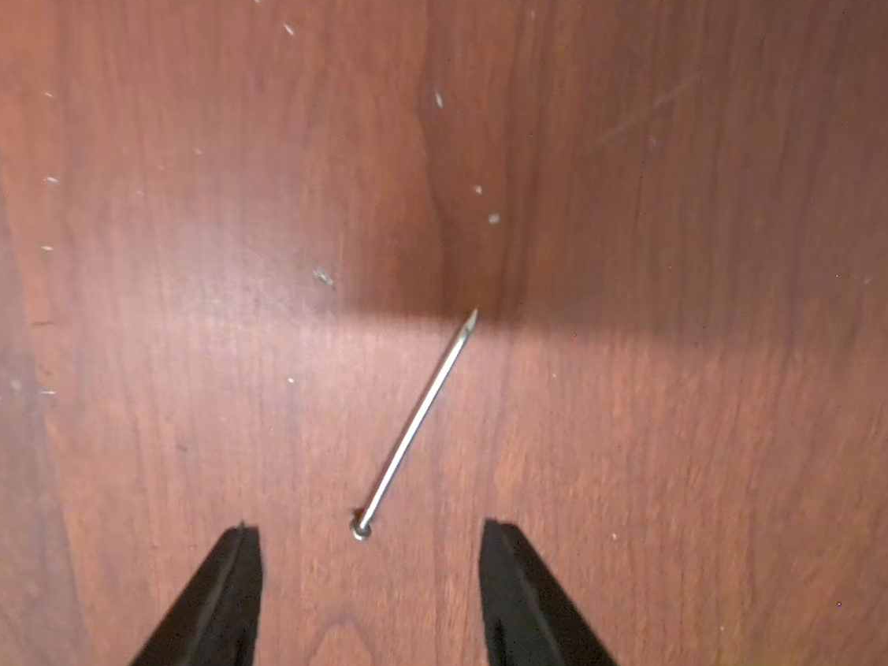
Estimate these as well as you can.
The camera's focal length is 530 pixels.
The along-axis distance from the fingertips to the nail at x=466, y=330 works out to 5.8 cm.
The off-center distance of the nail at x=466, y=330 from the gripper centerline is 2.4 cm right.
